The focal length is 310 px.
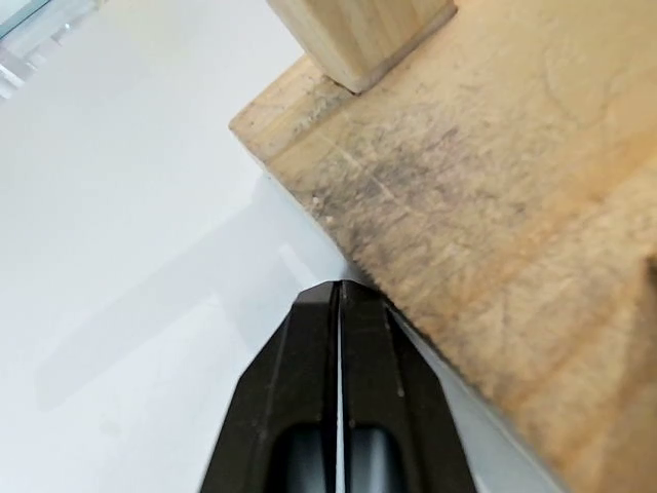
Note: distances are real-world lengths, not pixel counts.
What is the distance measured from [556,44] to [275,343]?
112 mm

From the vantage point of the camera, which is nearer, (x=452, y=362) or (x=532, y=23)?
(x=452, y=362)

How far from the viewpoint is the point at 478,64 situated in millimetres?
88

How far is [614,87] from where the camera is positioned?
0.251 ft

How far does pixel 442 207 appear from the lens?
0.077 metres

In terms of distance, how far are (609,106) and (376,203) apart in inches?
2.32

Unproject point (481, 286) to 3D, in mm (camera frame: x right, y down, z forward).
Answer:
(32, 4, 68)

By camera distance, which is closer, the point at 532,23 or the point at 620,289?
the point at 620,289

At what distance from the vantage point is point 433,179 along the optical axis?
0.265ft

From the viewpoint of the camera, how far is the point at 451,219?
0.075 m

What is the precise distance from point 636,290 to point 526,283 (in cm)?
2.0

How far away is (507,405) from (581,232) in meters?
0.040

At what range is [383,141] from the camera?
0.300 ft

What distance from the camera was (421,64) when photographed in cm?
9.7

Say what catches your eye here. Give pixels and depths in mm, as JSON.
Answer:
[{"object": "seat board", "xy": [482, 205], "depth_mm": 74}]

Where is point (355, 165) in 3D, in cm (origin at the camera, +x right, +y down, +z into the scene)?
(0.6, -3.0, 9.1)

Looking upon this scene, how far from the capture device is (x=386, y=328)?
0.218 feet

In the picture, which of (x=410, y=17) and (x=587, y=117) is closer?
(x=587, y=117)
